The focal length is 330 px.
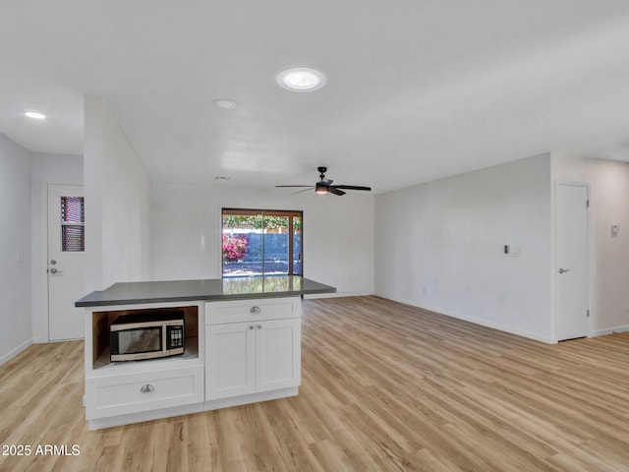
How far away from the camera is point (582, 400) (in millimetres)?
2635

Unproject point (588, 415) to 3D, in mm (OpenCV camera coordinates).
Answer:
(2026, 1328, 2410)

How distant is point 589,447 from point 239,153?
4235mm

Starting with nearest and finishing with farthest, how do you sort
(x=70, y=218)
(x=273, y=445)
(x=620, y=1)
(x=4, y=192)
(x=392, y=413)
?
(x=620, y=1), (x=273, y=445), (x=392, y=413), (x=4, y=192), (x=70, y=218)

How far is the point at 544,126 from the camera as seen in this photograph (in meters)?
3.21

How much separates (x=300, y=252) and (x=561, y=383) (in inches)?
205

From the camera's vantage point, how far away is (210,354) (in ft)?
7.86

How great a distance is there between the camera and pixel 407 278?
6.86 meters

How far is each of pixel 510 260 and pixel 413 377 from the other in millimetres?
2608

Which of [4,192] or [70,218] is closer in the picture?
[4,192]

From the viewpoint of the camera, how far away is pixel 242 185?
6.69 meters

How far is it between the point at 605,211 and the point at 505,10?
4505 millimetres

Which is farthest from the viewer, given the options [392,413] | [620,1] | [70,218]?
[70,218]

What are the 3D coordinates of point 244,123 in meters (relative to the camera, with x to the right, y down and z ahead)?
(-0.68, -1.09, 3.14)

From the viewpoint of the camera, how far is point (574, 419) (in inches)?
92.7

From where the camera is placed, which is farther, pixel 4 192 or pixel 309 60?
pixel 4 192

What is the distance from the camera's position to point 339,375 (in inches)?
124

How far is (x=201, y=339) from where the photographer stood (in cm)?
239

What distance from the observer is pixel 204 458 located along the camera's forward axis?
192 cm

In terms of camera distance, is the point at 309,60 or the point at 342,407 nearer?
the point at 309,60

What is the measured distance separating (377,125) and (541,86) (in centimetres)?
131

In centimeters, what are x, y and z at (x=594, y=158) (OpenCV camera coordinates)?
(389, -107, 453)

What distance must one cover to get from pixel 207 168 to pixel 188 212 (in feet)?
5.87
